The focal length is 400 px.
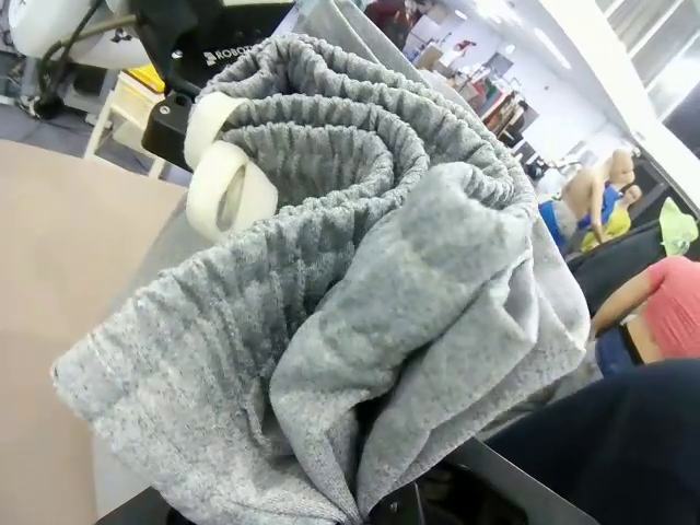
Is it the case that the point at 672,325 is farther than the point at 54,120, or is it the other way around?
the point at 54,120

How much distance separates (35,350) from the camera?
1.351 ft

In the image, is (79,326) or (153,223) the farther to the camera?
(153,223)

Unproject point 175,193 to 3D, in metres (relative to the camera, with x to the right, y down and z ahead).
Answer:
(-0.365, -0.165, 0.764)

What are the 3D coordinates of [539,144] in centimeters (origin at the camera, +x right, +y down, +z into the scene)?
(289.0, -194.2, 537.6)

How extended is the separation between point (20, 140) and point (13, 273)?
1771 mm

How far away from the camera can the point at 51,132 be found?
5.431ft

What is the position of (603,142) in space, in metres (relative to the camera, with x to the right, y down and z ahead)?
(3.681, -1.885, 4.743)

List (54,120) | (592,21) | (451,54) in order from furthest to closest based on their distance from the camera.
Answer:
(451,54)
(592,21)
(54,120)

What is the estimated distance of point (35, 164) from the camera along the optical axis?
575mm

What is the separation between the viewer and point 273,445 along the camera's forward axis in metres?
0.08

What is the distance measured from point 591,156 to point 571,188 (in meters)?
3.57

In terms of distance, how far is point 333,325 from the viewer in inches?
2.91

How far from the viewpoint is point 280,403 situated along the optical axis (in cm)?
7.5

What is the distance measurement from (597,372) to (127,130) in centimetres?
235.2

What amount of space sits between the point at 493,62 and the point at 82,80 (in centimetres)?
558.7

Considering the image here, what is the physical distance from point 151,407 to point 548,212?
255.5 centimetres

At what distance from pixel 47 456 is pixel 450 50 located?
638.4 centimetres

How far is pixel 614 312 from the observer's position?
138.9 cm

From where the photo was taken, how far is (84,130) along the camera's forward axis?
1.82 m

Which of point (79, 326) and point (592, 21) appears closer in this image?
point (79, 326)

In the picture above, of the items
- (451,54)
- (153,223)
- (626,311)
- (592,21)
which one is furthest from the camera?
(451,54)

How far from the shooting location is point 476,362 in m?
0.07
